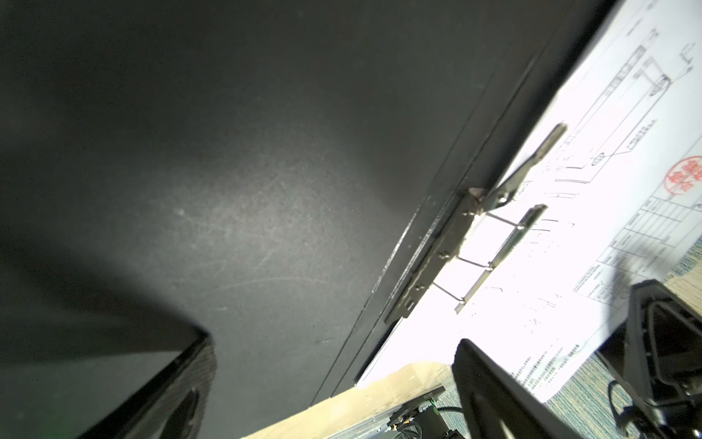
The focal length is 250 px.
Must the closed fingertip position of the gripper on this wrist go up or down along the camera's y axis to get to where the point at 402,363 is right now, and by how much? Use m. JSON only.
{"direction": "down", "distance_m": 0.078}

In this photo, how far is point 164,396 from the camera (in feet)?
0.223

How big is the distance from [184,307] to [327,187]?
0.057m

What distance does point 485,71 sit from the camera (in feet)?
0.240

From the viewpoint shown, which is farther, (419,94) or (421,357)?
(421,357)

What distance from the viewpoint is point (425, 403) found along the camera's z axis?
539 millimetres

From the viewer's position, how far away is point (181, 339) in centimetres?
8.4

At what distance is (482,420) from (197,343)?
0.324 feet

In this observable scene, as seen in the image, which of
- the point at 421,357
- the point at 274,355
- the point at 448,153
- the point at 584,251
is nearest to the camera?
the point at 448,153

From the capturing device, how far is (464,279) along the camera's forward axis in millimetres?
154

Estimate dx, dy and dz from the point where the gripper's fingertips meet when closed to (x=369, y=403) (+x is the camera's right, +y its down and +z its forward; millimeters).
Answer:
(35, 166, 208)

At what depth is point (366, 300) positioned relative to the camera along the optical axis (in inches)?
5.14

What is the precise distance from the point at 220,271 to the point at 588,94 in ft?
0.504

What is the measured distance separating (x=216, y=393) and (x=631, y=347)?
0.307 metres

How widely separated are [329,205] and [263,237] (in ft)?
0.072

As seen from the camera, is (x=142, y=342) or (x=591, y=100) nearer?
(x=142, y=342)

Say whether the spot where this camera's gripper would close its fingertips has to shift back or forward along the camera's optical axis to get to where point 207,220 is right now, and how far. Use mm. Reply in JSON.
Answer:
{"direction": "back", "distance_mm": 32}

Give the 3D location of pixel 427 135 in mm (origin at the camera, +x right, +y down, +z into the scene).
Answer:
(27, -24, 78)

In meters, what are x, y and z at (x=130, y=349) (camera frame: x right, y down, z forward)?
(-0.066, 0.040, 0.077)

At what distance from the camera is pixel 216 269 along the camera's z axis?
0.241 feet

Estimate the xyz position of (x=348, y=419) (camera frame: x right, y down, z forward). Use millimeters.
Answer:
(9, 233, 299)

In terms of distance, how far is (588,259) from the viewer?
0.614ft

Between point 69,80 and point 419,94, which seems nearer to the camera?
point 69,80

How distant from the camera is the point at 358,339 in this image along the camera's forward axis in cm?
15.9

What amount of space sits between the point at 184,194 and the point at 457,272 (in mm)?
143

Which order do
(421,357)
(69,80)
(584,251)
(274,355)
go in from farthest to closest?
(421,357) → (584,251) → (274,355) → (69,80)

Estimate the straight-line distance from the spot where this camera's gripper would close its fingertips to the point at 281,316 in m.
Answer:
0.029
